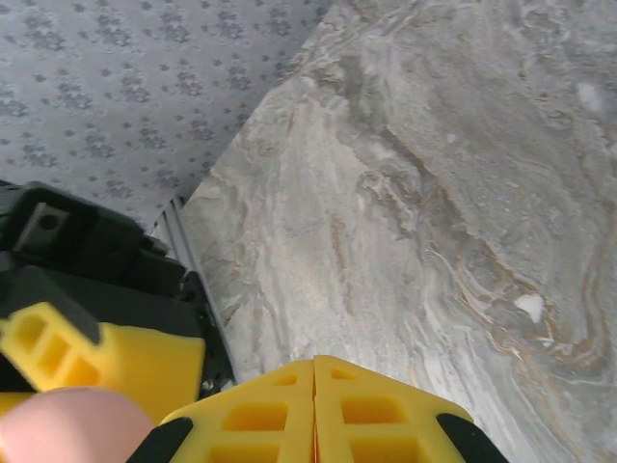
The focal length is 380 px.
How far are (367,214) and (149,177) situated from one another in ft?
1.54

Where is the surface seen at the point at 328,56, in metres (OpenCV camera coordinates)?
(0.028, -0.264, 0.565)

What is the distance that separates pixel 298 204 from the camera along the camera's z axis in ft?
1.63

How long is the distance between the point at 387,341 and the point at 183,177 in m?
0.54

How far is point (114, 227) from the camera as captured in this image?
0.15 m

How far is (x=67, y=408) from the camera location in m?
0.08

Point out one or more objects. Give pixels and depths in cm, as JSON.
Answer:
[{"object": "pink lid", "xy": [67, 426], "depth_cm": 7.3}]

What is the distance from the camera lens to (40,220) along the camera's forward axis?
135mm

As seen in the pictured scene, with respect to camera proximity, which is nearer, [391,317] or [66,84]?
[391,317]

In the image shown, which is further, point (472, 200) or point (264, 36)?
point (264, 36)

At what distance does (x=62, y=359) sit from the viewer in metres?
0.11

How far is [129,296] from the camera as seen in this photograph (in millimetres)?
126

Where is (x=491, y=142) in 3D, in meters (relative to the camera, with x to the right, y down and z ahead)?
(0.169, -0.084, 0.349)

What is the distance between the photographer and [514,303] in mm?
293

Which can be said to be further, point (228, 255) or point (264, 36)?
point (264, 36)

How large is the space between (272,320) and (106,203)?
43.4 cm

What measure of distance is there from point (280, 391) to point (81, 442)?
0.04 meters

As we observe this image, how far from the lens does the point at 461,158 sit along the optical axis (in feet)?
1.19
